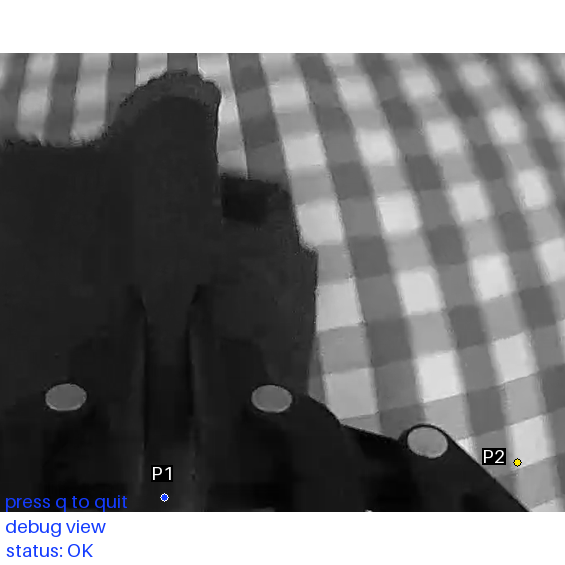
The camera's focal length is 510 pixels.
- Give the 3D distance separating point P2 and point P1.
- My estimate is 11.4cm.
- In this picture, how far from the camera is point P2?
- That's 15.1cm.
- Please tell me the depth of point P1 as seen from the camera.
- 10.6cm, roughly.
